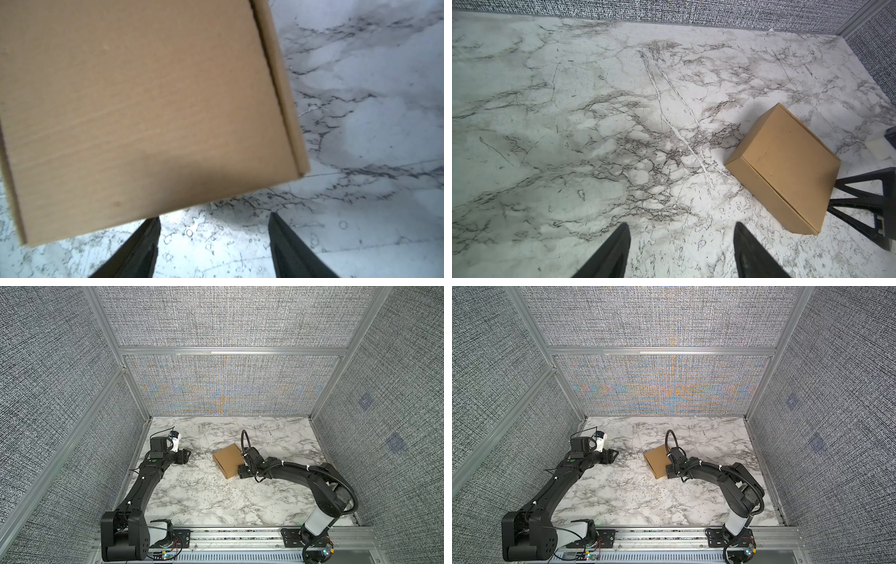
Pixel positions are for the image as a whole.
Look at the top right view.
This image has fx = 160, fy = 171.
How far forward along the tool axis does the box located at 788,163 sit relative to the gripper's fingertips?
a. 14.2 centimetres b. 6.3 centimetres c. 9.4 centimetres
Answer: a
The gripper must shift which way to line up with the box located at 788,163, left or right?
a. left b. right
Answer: b
